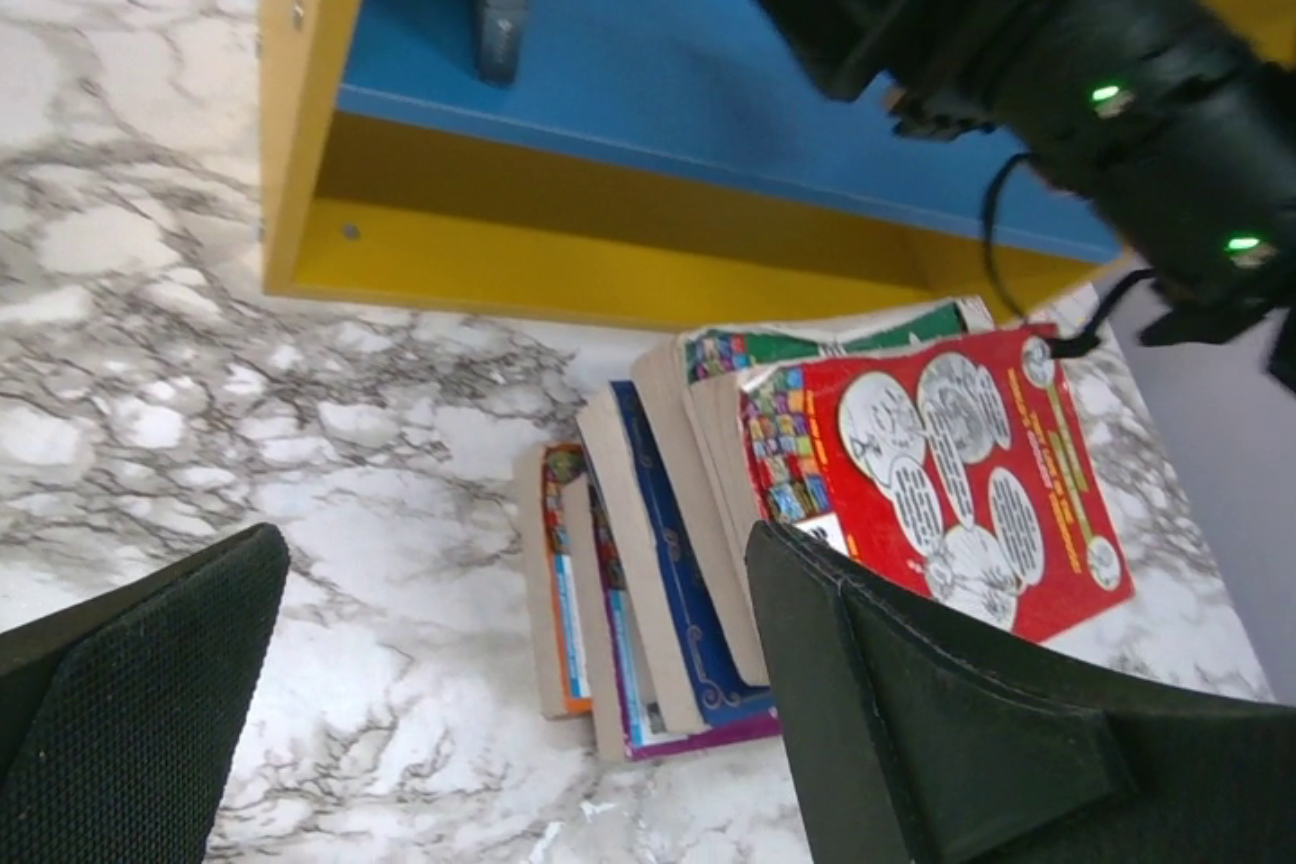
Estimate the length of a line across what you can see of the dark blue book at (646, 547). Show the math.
True size ≈ 14.3 cm
Edges: (585, 409), (726, 724)
Size in pixels = sqrt((726 - 585)^2 + (724 - 409)^2) = 345 px
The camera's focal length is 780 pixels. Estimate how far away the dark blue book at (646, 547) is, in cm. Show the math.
Distance = focal length * true size / size in pixels = 780 * 14.3 / 345 = 32.3 cm
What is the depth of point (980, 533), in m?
0.303
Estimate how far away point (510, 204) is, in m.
0.467
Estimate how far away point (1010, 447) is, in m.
0.325
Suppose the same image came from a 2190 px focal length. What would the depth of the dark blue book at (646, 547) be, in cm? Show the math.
Distance = focal length * true size / size in pixels = 2190 * 14.3 / 345 = 90.8 cm
